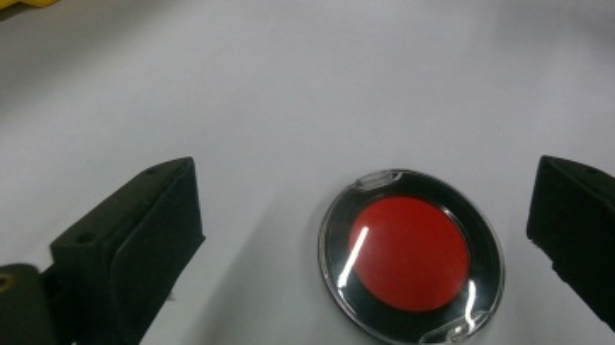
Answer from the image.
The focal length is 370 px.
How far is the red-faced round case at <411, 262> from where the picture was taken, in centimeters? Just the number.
12.4

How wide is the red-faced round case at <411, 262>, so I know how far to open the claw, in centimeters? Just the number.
6.2

